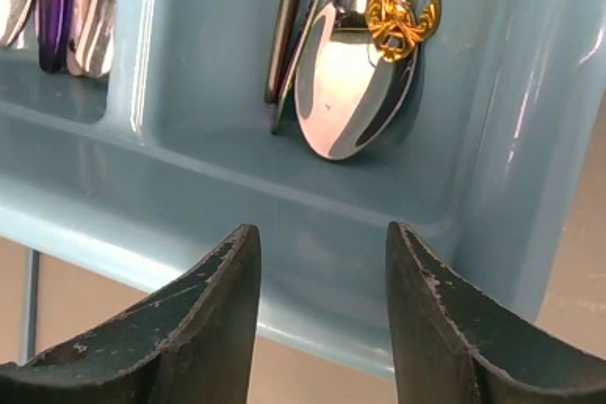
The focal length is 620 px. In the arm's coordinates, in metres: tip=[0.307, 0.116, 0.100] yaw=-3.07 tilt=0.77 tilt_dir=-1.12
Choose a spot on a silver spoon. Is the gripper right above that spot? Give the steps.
Silver spoon: at (349, 93)
Going straight down, the gripper lands at: (379, 191)
Error right in the picture: about -0.014 m
Error up in the picture: about 0.031 m
Picture right, in the arm's axes = (cos(yaw), sin(yaw)) = (cos(-3.07), sin(-3.07)) = (-0.997, -0.072)
Picture up, in the arm's axes = (-sin(yaw), cos(yaw)) = (0.072, -0.997)
Move = error right * picture right + error up * picture up = -0.014 * (-0.997, -0.072) + 0.031 * (0.072, -0.997) = (0.016, -0.030) m
Goal = tip + move = (0.307, 0.116) + (0.016, -0.030) = (0.323, 0.086) m
Distance to move = sqrt(0.016^2 + (-0.030)^2) = 0.034 m
Lined up (within 0.02 m)? 0.034 >= 0.02, so no
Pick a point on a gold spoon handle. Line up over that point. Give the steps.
Gold spoon handle: at (398, 32)
Going straight down, the gripper lands at: (379, 191)
Error right in the picture: about 0.001 m
Error up in the picture: about 0.051 m
Picture right, in the arm's axes = (cos(yaw), sin(yaw)) = (cos(-3.07), sin(-3.07)) = (-0.997, -0.072)
Picture up, in the arm's axes = (-sin(yaw), cos(yaw)) = (0.072, -0.997)
Move = error right * picture right + error up * picture up = 0.001 * (-0.997, -0.072) + 0.051 * (0.072, -0.997) = (0.003, -0.051) m
Goal = tip + move = (0.307, 0.116) + (0.003, -0.051) = (0.310, 0.065) m
Distance to move = sqrt(0.003^2 + (-0.051)^2) = 0.051 m
Lined up before moving (within 0.02 m)? 0.051 >= 0.02, so no
